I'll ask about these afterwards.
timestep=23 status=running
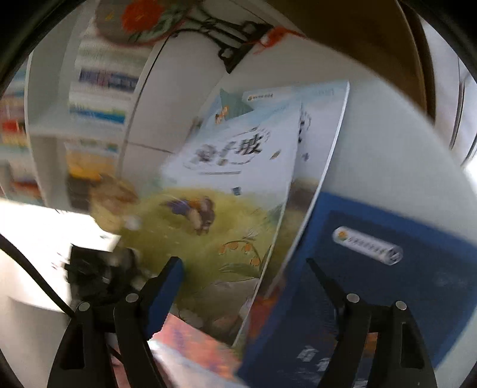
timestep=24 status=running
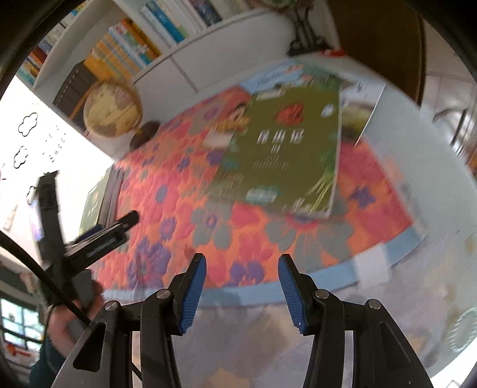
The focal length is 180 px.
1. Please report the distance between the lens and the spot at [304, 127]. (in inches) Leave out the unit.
8
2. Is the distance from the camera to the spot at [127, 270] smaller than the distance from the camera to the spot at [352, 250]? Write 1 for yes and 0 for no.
0
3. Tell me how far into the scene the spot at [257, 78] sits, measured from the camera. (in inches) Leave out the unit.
13
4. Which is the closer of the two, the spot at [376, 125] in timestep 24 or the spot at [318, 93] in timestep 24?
spot at [376, 125] in timestep 24
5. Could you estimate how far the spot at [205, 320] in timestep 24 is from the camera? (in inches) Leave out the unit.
7
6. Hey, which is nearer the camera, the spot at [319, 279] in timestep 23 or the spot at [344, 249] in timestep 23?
spot at [319, 279] in timestep 23
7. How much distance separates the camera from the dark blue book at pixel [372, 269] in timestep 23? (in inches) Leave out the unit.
4
